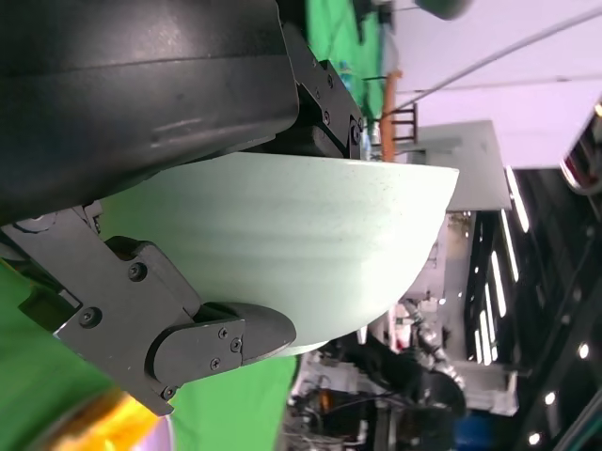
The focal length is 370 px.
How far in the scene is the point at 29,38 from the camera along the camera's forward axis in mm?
60

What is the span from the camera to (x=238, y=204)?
4.96 inches

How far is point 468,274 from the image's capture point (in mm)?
5692

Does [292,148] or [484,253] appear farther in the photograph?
[484,253]

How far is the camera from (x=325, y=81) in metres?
0.141

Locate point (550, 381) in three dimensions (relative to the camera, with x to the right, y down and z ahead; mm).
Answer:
(3124, 2003, 4659)

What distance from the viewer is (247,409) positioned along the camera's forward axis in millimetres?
621

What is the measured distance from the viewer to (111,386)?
34.9 cm

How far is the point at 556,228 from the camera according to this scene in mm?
4490

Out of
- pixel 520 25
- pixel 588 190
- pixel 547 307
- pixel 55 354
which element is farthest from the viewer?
pixel 547 307

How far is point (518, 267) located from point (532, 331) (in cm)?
89.2

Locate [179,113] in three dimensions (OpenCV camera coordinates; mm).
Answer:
(-28, -24, 79)

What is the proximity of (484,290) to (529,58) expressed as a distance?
4828 millimetres

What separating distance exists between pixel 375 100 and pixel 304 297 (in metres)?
1.172

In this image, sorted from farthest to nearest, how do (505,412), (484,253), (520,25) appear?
(484,253), (505,412), (520,25)

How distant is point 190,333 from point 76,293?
3.5 centimetres

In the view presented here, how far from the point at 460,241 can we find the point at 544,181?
5.028 feet

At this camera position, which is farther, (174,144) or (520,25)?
(520,25)

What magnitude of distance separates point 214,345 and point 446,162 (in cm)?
130.0

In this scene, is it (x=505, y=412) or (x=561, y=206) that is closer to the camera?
(x=505, y=412)

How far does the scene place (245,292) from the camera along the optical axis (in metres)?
0.142

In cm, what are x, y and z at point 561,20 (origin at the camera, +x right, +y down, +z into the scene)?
(94.8, -77.1, 135.6)

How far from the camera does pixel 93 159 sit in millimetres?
69
